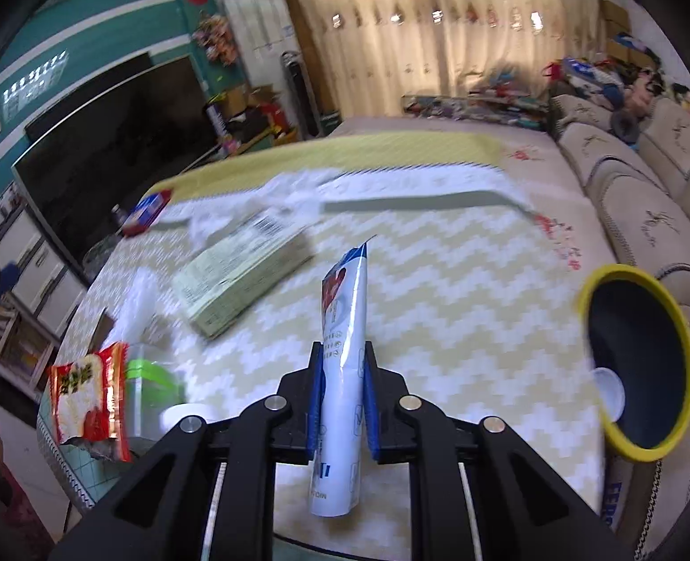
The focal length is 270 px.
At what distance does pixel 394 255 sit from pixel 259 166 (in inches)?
11.01

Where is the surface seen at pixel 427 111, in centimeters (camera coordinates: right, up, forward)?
(72.8, 148.6, 200.7)

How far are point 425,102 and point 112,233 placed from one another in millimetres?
2651

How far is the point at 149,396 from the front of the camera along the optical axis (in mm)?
133

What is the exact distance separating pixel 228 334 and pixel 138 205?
0.40m

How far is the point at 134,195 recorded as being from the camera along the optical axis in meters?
1.31

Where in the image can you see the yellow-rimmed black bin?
(639, 366)

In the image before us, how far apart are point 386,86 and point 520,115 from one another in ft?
4.34

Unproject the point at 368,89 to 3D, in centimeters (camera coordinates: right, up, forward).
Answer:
(24.8, 193.6, 227.5)

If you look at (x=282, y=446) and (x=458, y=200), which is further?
(x=458, y=200)

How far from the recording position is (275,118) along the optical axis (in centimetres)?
204.8

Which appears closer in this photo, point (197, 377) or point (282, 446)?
point (282, 446)

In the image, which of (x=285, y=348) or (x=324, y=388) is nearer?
(x=324, y=388)

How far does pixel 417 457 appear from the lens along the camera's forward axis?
0.06 meters

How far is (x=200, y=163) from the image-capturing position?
166.1 cm

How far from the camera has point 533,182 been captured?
1.14m

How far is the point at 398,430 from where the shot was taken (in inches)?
2.73

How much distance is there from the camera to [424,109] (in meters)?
2.02
